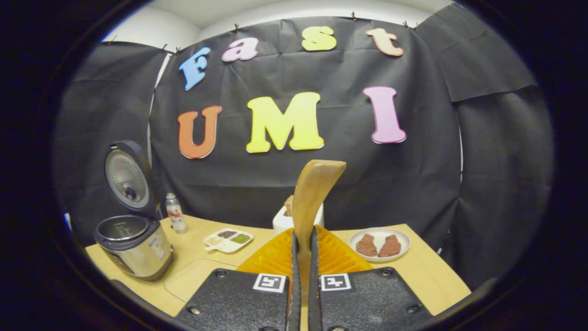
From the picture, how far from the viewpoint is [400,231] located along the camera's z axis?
460mm

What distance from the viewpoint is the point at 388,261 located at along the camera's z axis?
0.350 meters

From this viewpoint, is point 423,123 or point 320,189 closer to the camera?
point 320,189

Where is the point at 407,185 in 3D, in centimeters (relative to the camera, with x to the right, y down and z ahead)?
(51.2, 10.5, 63.8)

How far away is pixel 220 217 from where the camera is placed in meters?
0.787

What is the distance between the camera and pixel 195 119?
0.790 metres

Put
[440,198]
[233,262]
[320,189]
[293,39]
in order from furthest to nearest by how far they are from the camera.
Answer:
[293,39] → [440,198] → [233,262] → [320,189]

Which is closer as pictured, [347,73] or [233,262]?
[233,262]

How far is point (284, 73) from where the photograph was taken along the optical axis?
743 millimetres

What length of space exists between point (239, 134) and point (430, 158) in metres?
0.919

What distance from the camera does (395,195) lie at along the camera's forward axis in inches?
25.70

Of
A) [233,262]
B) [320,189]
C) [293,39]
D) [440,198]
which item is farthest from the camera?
[293,39]

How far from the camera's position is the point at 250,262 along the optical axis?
0.277ft

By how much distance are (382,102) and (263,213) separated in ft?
2.615

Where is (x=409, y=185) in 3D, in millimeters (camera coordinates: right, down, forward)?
(523, 105, 636)

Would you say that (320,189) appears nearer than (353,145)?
Yes

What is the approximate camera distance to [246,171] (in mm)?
759

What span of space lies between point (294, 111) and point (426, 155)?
670 mm

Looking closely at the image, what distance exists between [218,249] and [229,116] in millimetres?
672

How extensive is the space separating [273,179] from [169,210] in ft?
1.646

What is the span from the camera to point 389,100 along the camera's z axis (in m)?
0.627

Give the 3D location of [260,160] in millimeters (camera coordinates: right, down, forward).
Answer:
(-154, -25, 754)

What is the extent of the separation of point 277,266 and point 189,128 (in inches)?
37.95
